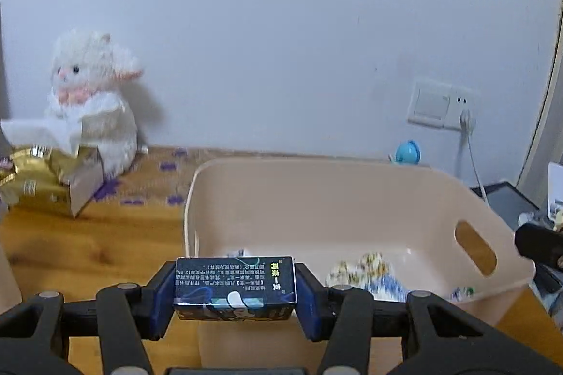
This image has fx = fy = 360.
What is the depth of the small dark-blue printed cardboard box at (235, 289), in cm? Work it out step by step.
Real size: about 2.6 cm
Opposite edges: (235, 257), (235, 321)
Apparent size = 321 - 257 = 64 px
Distance from the camera = focal length * real size / apparent size = 360 * 2.6 / 64 = 14.6 cm
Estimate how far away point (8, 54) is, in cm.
56.2
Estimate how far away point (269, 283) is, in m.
0.135
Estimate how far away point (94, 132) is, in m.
0.504
